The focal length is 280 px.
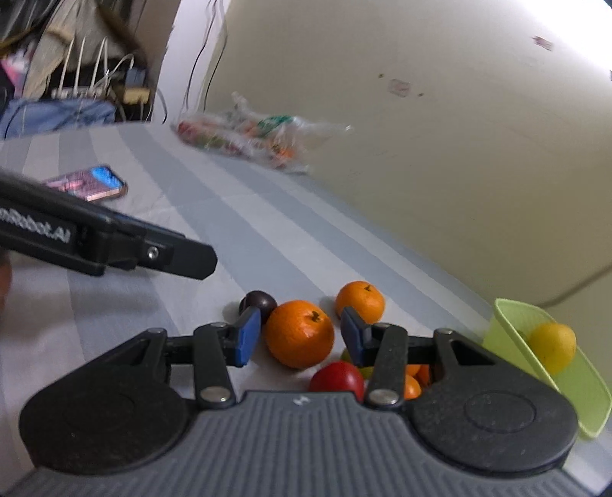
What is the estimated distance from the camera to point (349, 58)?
17.08 inches

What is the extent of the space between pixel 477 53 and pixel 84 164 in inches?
23.43

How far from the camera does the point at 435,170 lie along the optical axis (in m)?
0.391

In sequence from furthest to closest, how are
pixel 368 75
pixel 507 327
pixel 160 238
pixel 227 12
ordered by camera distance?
pixel 227 12 → pixel 368 75 → pixel 507 327 → pixel 160 238

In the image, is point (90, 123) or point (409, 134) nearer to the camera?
point (409, 134)

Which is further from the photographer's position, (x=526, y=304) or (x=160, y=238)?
(x=526, y=304)

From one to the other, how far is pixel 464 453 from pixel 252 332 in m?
0.094

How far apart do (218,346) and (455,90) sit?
0.452 metres

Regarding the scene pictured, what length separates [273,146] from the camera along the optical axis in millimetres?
514

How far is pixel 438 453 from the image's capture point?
0.038m

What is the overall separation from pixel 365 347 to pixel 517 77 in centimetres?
43.6

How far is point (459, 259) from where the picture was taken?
0.392 meters

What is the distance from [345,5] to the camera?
40.3 cm

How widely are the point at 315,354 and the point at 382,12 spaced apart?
543mm

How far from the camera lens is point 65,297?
14.3 centimetres

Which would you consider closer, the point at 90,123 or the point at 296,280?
the point at 296,280

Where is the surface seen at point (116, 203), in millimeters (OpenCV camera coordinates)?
(-195, -46, 255)

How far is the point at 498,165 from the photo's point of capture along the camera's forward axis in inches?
12.76

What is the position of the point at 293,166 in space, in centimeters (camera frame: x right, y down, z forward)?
(-1.2, -15.3, 52.8)

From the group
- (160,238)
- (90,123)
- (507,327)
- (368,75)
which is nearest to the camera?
(160,238)

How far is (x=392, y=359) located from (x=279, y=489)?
4.9cm

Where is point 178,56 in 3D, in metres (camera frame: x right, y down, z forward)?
(-0.339, -0.534, 0.613)

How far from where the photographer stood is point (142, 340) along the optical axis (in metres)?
0.075
